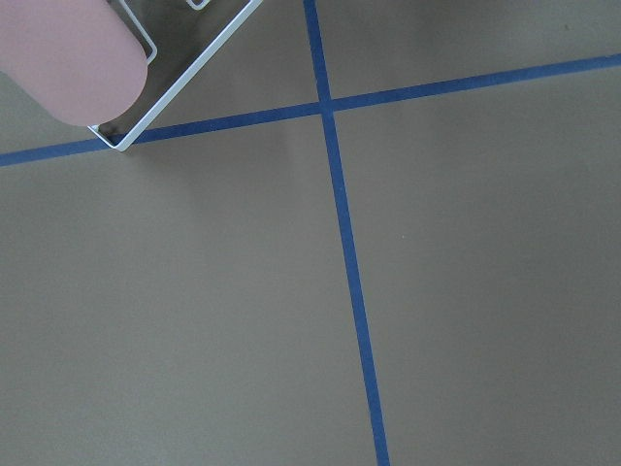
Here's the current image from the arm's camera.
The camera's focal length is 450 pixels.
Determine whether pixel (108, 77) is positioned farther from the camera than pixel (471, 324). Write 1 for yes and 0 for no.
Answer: 0
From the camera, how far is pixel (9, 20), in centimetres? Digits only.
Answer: 22
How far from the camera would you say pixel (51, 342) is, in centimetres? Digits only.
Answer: 37
